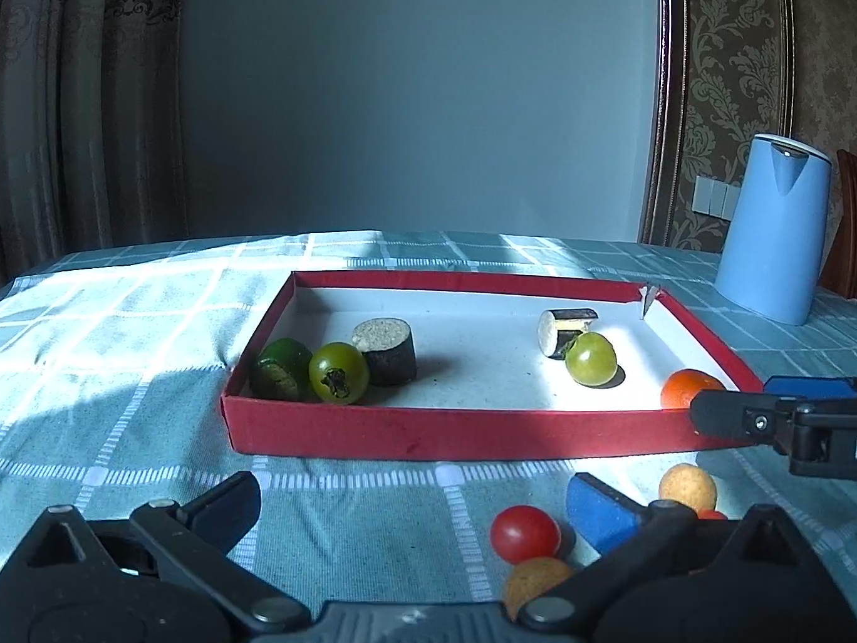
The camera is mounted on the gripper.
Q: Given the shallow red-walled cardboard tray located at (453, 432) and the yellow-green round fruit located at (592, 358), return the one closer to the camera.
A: the shallow red-walled cardboard tray
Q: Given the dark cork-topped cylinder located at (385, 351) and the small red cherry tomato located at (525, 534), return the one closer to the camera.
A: the small red cherry tomato
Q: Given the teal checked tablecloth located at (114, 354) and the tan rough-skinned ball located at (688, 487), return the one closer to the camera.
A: the tan rough-skinned ball
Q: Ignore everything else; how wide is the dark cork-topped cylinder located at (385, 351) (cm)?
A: approx. 2.9 cm
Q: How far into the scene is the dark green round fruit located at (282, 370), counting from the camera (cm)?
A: approx. 24.1 cm
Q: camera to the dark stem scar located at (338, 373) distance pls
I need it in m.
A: approx. 0.239 m
